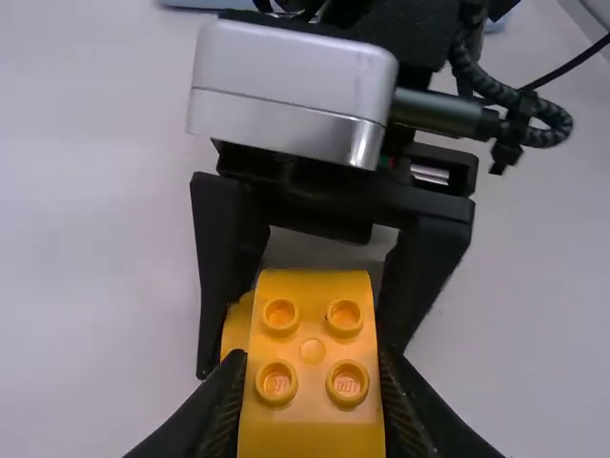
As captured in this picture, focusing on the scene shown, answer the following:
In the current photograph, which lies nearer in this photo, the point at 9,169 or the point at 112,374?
the point at 112,374

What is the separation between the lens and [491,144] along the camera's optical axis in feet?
0.867

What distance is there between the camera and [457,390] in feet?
0.519

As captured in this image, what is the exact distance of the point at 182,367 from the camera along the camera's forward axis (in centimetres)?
15.9

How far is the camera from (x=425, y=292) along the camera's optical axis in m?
0.127

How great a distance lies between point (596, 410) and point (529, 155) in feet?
0.560

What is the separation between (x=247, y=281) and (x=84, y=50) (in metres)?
0.318

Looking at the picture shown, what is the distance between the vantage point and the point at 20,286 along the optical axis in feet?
0.591

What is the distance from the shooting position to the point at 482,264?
20.0 centimetres

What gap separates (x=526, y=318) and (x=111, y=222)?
0.737ft

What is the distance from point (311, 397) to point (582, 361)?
5.94 inches

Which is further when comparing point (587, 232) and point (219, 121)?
point (587, 232)

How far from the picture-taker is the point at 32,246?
0.641ft

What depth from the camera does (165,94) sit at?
0.289 metres

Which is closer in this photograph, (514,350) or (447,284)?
(514,350)

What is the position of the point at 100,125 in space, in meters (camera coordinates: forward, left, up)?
(0.262, 0.151, 0.076)

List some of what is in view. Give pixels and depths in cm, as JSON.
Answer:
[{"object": "studded yellow block", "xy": [314, 358], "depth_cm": 9.0}]

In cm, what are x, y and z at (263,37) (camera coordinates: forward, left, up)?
(8.1, 1.1, 4.3)
